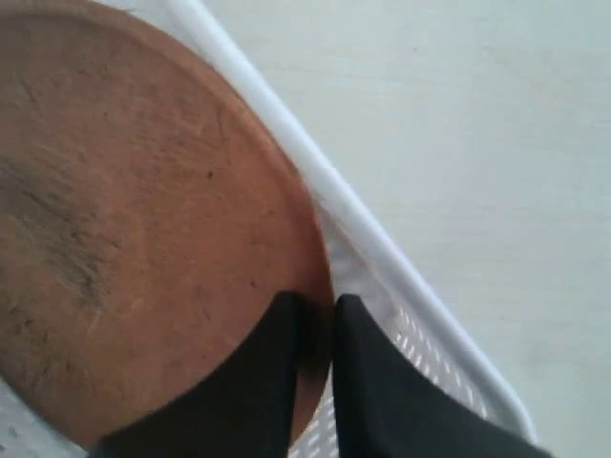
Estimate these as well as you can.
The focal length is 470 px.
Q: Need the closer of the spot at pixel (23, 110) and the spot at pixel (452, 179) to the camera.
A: the spot at pixel (23, 110)
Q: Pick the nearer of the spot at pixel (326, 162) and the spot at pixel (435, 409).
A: the spot at pixel (435, 409)
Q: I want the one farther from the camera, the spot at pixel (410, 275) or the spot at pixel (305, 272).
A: the spot at pixel (410, 275)
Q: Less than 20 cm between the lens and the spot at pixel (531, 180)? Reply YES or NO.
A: YES
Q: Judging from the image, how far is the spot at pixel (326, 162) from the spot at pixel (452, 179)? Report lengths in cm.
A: 4.6 cm
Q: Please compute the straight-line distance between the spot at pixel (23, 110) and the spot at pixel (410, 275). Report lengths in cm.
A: 13.2 cm
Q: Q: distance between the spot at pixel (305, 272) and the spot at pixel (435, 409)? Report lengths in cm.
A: 5.9 cm
